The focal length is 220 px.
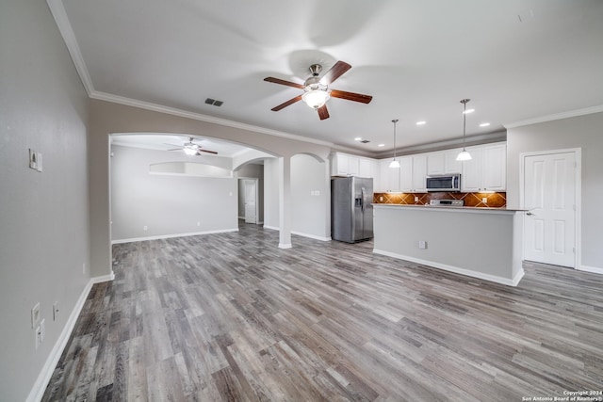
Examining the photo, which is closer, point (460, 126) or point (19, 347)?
point (19, 347)

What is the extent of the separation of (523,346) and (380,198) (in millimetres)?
6026

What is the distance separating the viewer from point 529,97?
11.1 ft

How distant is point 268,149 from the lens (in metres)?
5.08

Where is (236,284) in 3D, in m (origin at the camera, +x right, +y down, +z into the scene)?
(-0.96, 1.24, 3.21)

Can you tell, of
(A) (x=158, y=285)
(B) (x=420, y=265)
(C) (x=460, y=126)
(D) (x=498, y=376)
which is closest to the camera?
(D) (x=498, y=376)

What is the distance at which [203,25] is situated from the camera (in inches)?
78.0

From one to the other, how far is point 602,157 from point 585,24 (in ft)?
10.2

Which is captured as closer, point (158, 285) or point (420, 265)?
point (158, 285)

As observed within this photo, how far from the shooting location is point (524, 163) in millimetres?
4395

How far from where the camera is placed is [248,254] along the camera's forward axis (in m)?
4.83

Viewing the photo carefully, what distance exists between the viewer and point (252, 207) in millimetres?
9859

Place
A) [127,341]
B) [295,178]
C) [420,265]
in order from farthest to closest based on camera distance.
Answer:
[295,178] > [420,265] > [127,341]

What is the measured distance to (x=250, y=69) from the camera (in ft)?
8.67

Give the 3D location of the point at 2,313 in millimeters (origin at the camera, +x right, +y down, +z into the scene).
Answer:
(-1448, 547, 1049)

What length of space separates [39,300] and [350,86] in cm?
372

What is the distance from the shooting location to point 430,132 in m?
5.25

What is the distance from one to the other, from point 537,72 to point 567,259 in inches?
138

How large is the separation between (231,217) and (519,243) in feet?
24.6

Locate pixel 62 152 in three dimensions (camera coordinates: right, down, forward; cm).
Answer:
(-225, -46, 204)

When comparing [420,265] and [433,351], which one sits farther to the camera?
[420,265]

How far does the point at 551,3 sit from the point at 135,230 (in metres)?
8.38

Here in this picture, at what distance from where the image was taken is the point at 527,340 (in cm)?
197
